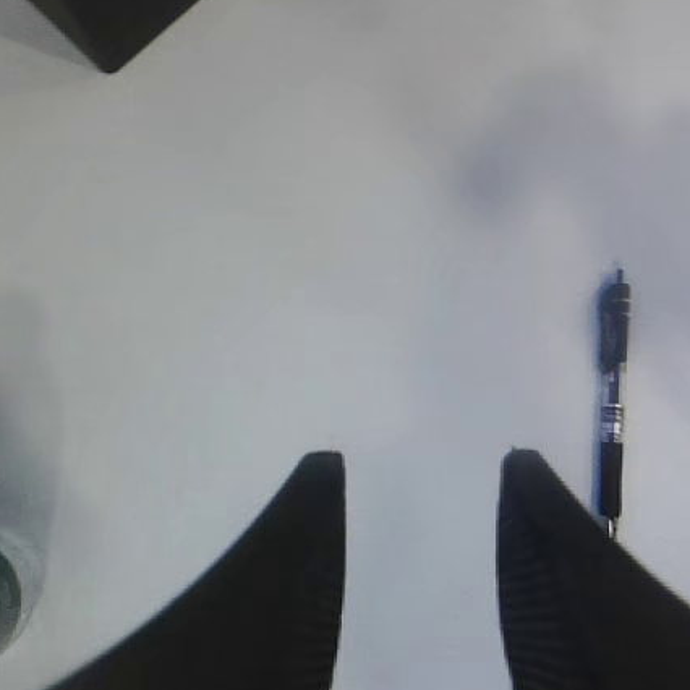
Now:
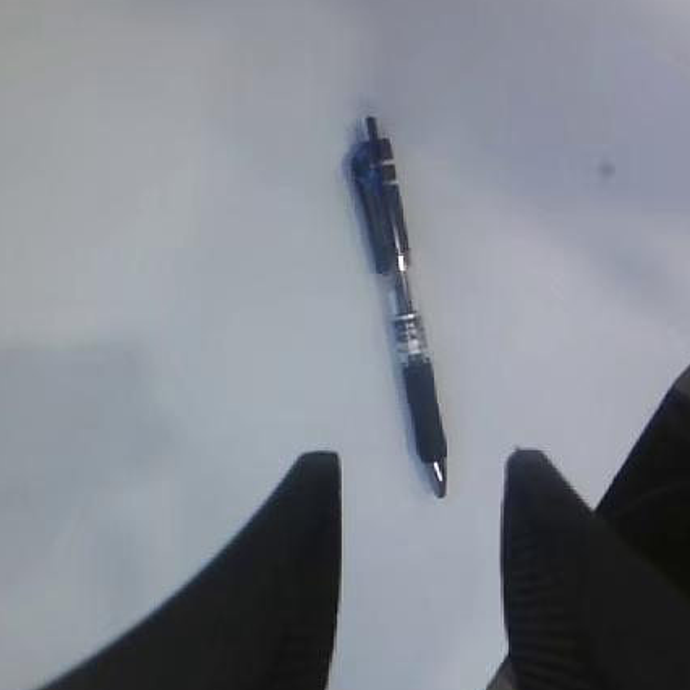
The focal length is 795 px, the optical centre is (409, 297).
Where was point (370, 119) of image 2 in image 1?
[619, 270]
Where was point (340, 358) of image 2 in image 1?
[559, 424]
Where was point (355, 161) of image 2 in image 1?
[602, 297]
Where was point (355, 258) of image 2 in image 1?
[585, 359]
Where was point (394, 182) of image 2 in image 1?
[627, 314]
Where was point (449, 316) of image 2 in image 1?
[639, 417]
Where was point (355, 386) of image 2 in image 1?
[565, 447]
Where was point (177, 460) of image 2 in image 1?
[434, 462]
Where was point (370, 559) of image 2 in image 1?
hidden
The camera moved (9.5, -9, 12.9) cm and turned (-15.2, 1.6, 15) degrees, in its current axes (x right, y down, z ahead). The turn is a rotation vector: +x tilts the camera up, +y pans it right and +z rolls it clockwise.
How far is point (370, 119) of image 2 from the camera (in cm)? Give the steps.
In image 1: (619, 270)
Lens distortion: small
Corrected for the turn = (619, 270) rotated by (15.2, -1.6, -15) degrees = (563, 1)
Shift in x = 563 - 370 = 193 px
Pixels from centre = 563 - 409 = 154 px
Depth = (focal length × move right - pixels from centre × move ahead) / shift = (795 × 9.5 - 154 × 12.9) / 193 = (7552.5 - 1986.6) / 193 = 5565.9 / 193 = 28.8 cm
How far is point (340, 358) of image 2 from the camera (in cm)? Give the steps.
In image 1: (559, 424)
Lens distortion: small
Corrected for the turn = (559, 424) rotated by (15.2, -1.6, -15) degrees = (536, 174)
Shift in x = 536 - 340 = 196 px
Pixels from centre = 536 - 409 = 127 px
Depth = (focal length × move right - pixels from centre × move ahead) / shift = (795 × 9.5 - 127 × 12.9) / 196 = (7552.5 - 1638.3) / 196 = 5914.2 / 196 = 30.2 cm
